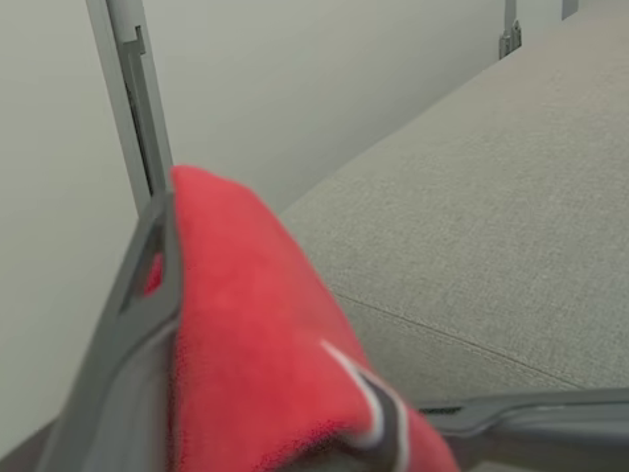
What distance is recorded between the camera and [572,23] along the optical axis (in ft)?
3.162

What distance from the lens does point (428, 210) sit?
1.848ft

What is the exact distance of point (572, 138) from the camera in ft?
2.063

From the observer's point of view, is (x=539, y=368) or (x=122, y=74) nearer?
(x=539, y=368)

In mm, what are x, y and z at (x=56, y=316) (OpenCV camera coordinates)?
(-295, 94, 717)

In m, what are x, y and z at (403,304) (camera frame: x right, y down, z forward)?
(0.064, 0.049, 0.497)

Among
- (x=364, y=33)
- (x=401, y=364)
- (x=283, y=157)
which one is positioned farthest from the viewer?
(x=364, y=33)

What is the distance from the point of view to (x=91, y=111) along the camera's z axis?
27.04 inches

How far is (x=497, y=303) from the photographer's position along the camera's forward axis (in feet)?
1.542

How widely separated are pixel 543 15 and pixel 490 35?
0.400 feet

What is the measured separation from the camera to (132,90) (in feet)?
2.414

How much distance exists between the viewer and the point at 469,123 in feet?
2.298

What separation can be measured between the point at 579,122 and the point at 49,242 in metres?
0.556

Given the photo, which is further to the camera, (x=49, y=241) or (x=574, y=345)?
(x=49, y=241)

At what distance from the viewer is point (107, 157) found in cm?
72.2

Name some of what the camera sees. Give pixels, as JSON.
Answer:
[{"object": "garment", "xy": [246, 333]}]

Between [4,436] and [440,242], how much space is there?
51.9cm

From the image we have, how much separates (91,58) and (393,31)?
2.118 feet
